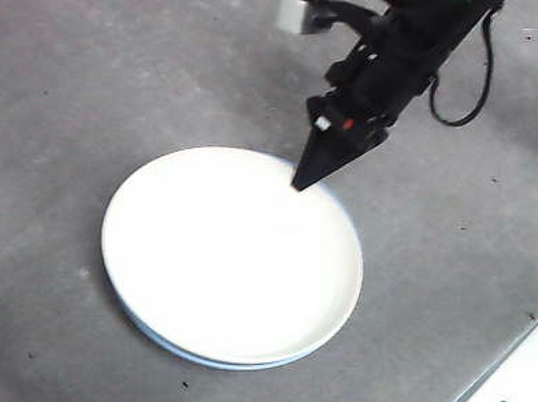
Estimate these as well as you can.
Q1. Tell me the width of the white plate at 234,253 in the real world. [cm]
A1. Approx. 22.3 centimetres

Q2. Please tell me the depth of the white plate at 234,253 as seen from the camera. [cm]
A2. Approx. 54.1 centimetres

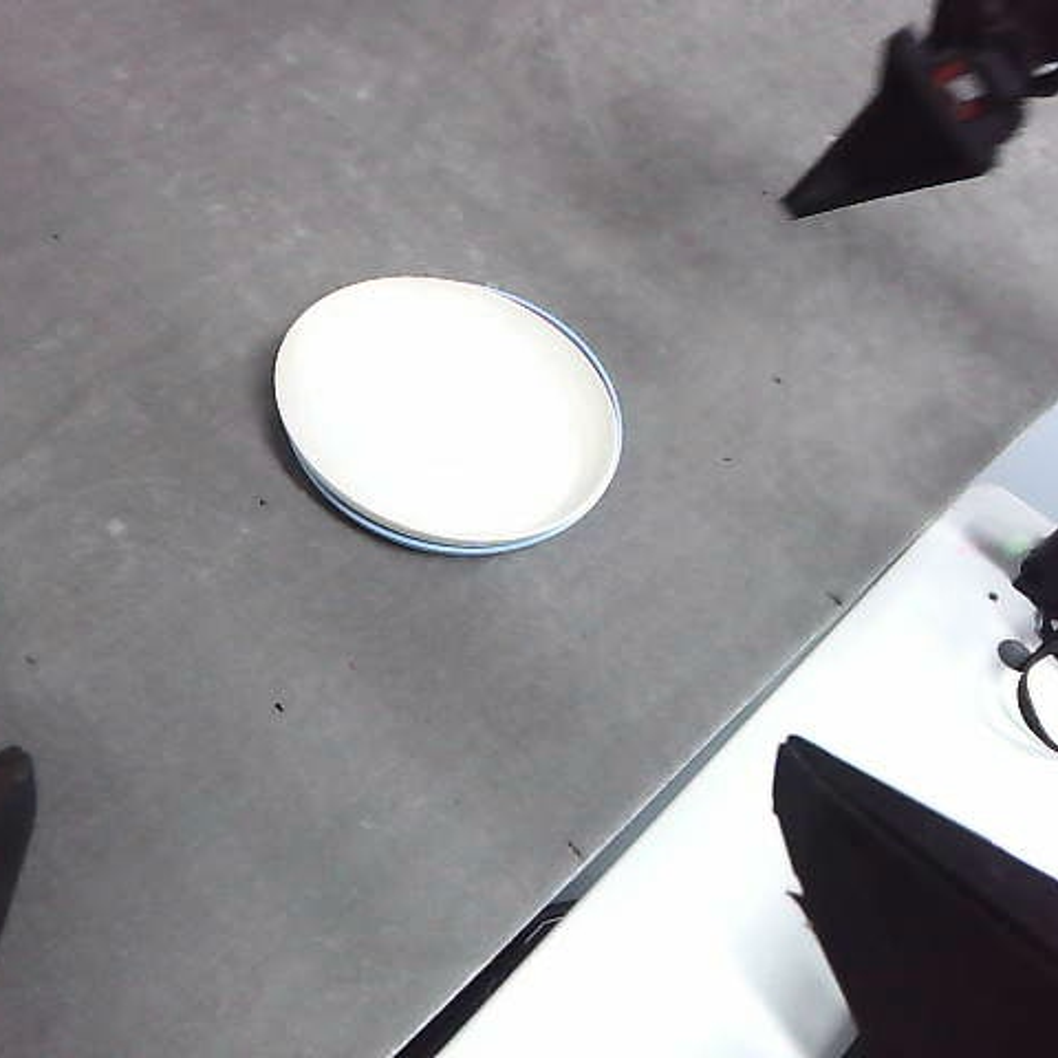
Q3. Please tell me the depth of the white plate at 444,408 as seen from the camera. [cm]
A3. Approx. 59.3 centimetres

